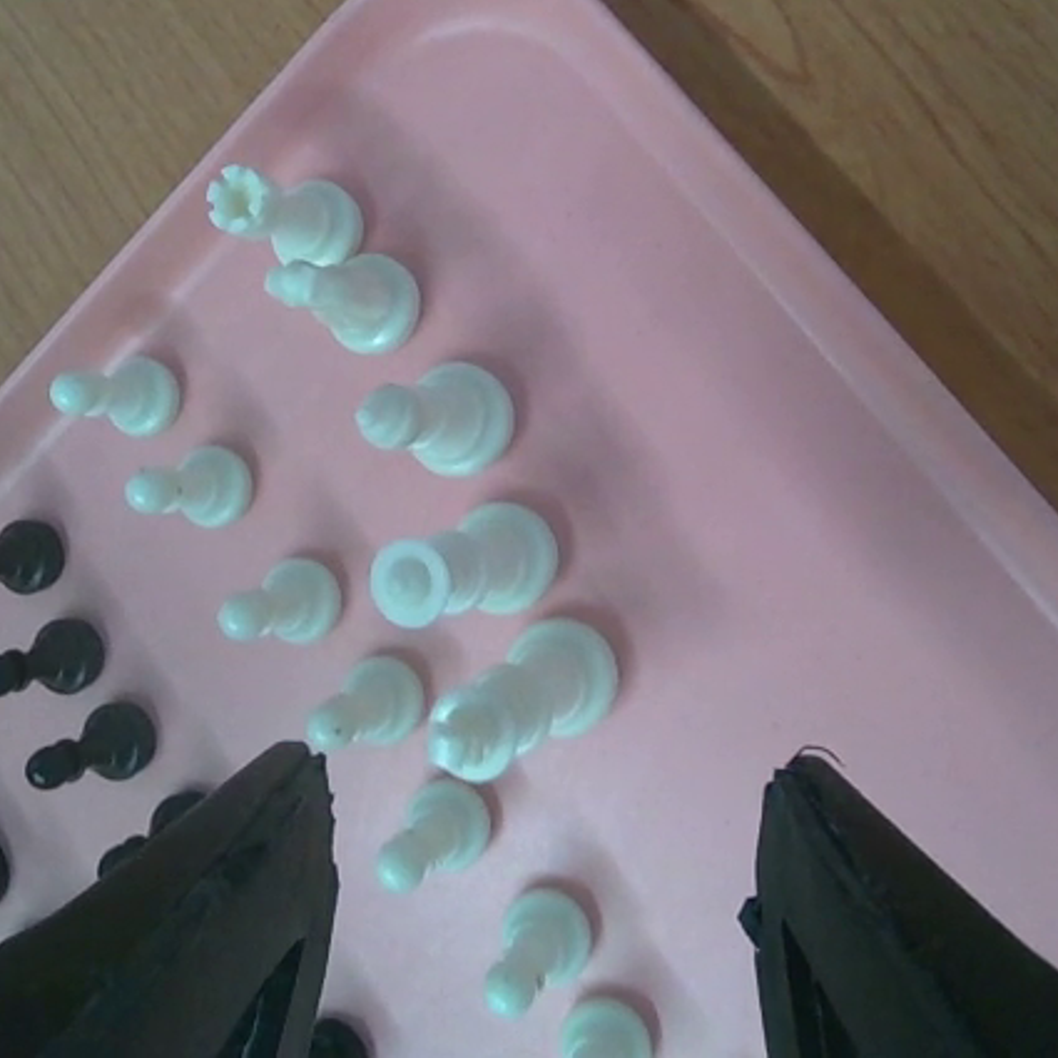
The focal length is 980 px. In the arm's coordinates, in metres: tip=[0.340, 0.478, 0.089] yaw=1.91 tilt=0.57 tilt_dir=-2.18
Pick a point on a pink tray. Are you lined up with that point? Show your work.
Pink tray: at (810, 558)
Spot straight below the gripper: (704, 670)
Gap right in the image ≈ 0.016 m
Gap up in the image ≈ 0.020 m
Image right, in the arm's axes = (cos(yaw), sin(yaw)) = (cos(1.91), sin(1.91)) = (-0.333, 0.943)
Image up, in the arm's axes = (-sin(yaw), cos(yaw)) = (-0.943, -0.333)
Move = gap right × image right + gap up × image up = 0.016 × (-0.333, 0.943) + 0.020 × (-0.943, -0.333) = (-0.024, 0.008) m
Target = tip + move = (0.340, 0.478) + (-0.024, 0.008) = (0.316, 0.486) m
Distance to move = √((-0.024)² + 0.008²) = 0.025 m
Lined up (within 0.02 m)? 0.025 ≥ 0.02, so no
